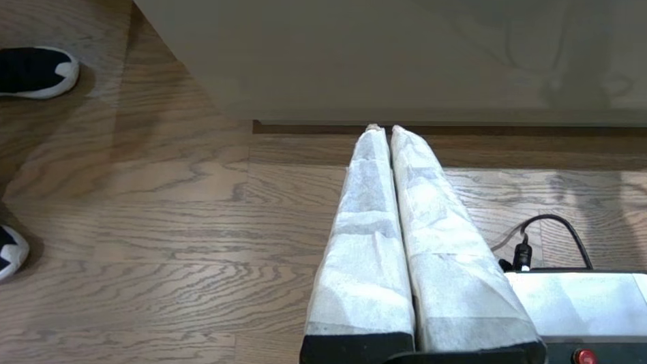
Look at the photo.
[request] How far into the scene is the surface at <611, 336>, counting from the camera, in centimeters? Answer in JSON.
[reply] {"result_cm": 63.2}
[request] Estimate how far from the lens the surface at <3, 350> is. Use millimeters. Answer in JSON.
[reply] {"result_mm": 915}
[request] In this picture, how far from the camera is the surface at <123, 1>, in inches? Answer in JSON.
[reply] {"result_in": 42.4}
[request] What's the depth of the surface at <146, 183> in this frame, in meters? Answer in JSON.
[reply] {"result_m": 0.975}
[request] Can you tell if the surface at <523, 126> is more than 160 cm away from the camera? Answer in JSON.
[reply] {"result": false}
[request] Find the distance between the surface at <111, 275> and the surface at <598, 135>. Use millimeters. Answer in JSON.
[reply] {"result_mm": 1088}
